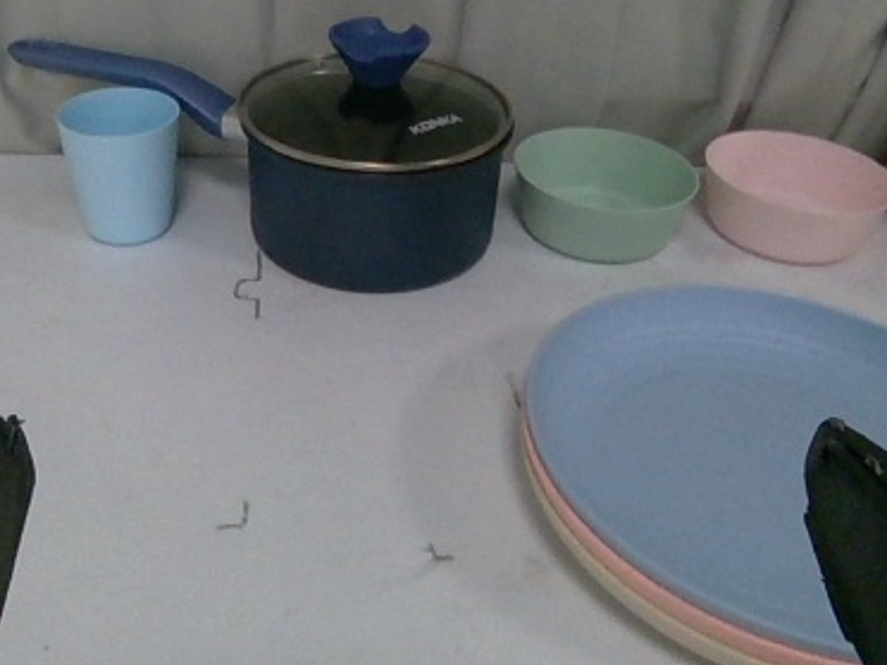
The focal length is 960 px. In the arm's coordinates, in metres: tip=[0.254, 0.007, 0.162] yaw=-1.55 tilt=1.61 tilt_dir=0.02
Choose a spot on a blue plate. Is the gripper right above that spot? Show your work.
Blue plate: pixel (790, 439)
Where the gripper would land: below the image
Error right in the image: about 0.234 m
Error up in the image: about 0.281 m
Image right, in the arm's axes = (cos(yaw), sin(yaw)) = (cos(-1.55), sin(-1.55)) = (0.021, -1.000)
Image up, in the arm's axes = (-sin(yaw), cos(yaw)) = (1.000, 0.021)
Move = error right * image right + error up * image up = 0.234 * (0.021, -1.000) + 0.281 * (1.000, 0.021) = (0.286, -0.228) m
Target = tip + move = (0.254, 0.007) + (0.286, -0.228) = (0.540, -0.221) m
Distance to move = sqrt(0.286^2 + (-0.228)^2) = 0.366 m
Lined up (within 0.02 m)? 0.366 >= 0.02, so no
